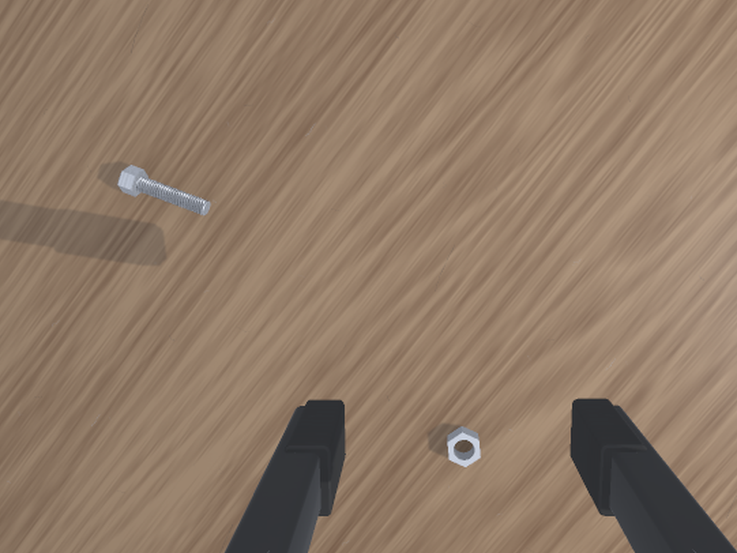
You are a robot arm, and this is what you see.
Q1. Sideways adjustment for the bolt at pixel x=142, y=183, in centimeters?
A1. Left 14.7 centimeters

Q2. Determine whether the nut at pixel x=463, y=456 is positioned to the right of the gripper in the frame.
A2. Yep

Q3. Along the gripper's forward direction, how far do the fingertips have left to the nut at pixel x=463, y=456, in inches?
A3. 5.0 inches

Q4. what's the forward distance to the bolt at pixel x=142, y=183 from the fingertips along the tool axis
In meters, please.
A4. 0.136 meters

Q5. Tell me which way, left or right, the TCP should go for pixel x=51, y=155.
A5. Left

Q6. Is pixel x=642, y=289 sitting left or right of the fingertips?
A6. Right

